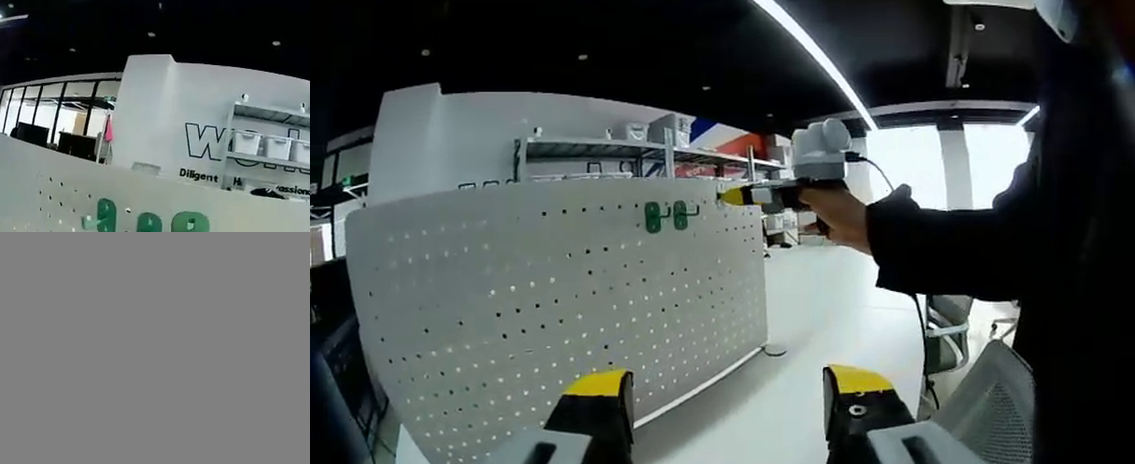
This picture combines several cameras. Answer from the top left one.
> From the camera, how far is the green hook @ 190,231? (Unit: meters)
approximately 0.109 meters
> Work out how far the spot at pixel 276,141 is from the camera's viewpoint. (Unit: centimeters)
approximately 177.7 centimeters
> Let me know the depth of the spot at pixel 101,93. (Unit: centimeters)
approximately 403.3 centimeters
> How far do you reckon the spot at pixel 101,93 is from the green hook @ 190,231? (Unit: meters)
approximately 4.126 meters
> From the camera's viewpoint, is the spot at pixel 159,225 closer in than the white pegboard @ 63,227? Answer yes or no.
yes
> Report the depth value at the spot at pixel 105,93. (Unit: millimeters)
approximately 3979 millimeters
